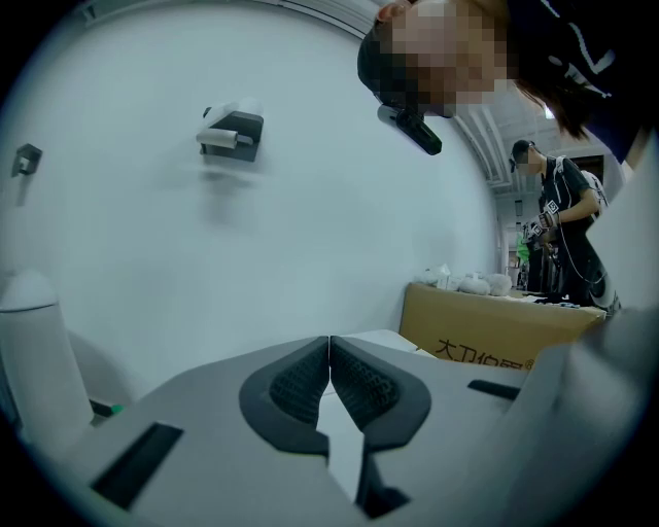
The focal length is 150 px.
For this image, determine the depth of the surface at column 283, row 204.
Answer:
I'd estimate 0.48m.
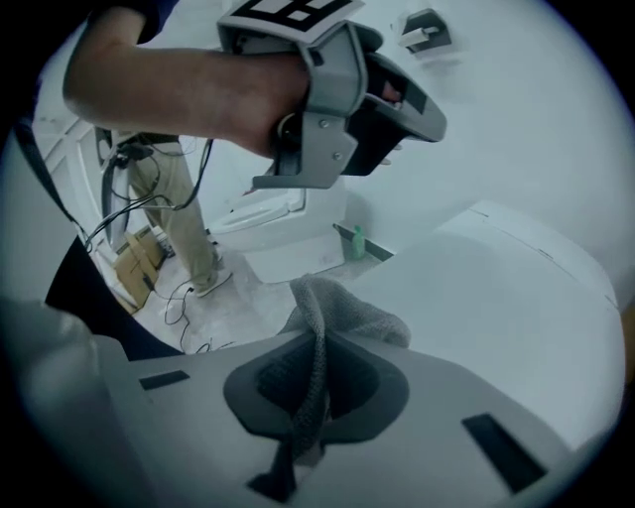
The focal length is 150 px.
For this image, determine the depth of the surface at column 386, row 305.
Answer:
I'd estimate 0.14m.
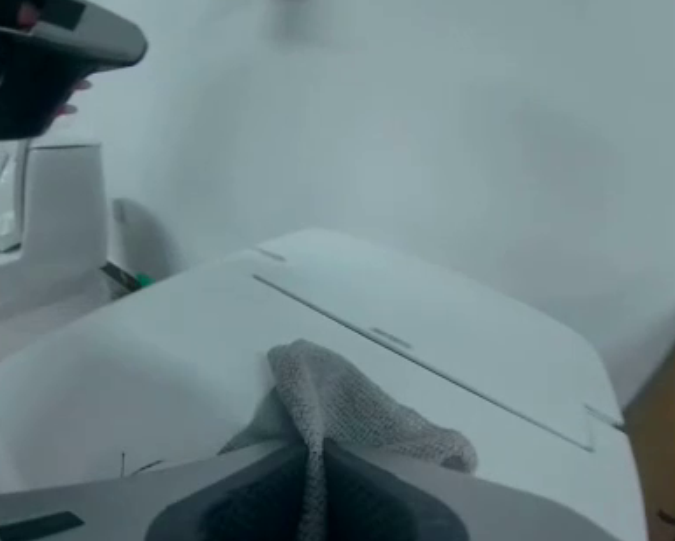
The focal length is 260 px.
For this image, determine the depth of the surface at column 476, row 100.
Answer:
I'd estimate 0.35m.
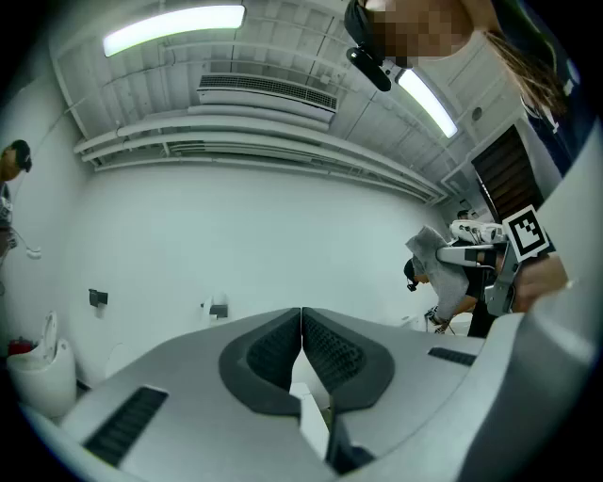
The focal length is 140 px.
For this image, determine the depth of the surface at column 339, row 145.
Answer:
I'd estimate 1.46m.
